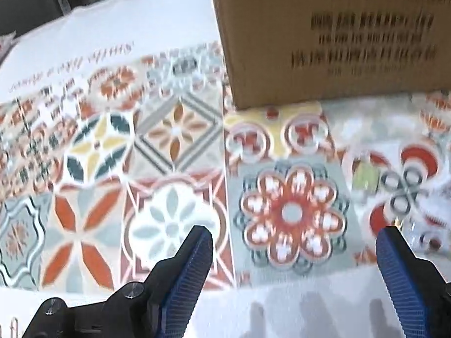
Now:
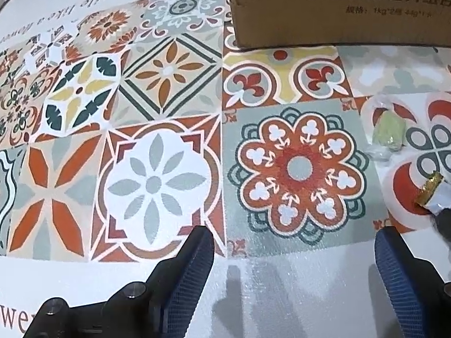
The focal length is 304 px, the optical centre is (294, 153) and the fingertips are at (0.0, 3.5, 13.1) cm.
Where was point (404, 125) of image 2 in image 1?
[379, 172]
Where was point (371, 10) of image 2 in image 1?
[349, 71]
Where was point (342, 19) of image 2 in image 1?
[324, 79]
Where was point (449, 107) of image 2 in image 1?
[420, 152]
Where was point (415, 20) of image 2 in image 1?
[389, 73]
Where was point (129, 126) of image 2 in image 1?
[147, 180]
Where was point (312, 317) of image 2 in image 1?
[309, 333]
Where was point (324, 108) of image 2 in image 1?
[310, 161]
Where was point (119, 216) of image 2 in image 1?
[144, 256]
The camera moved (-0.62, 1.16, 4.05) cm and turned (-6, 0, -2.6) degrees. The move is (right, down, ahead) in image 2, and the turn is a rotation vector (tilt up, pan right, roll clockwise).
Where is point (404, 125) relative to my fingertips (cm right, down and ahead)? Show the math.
Same point in image 1: (379, 172)
Lens distortion: too large to triangulate
Depth by eye: about 18.3 cm
Right of the camera: about 7.0 cm
Down from the camera: about -1.8 cm
Offset = (right, down, depth) - fingertips = (7.0, -1.8, 18.3) - (0.0, 3.5, 13.1) = (7.0, -5.3, 5.2) cm
Between the fingers? no
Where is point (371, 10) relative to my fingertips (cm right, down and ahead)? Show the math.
Same point in image 1: (349, 71)
Lens distortion: too large to triangulate
Depth by eye: about 20.1 cm
Right of the camera: about 5.7 cm
Down from the camera: about -10.6 cm
Offset = (right, down, depth) - fingertips = (5.7, -10.6, 20.1) - (0.0, 3.5, 13.1) = (5.7, -14.1, 7.0) cm
Between the fingers? no
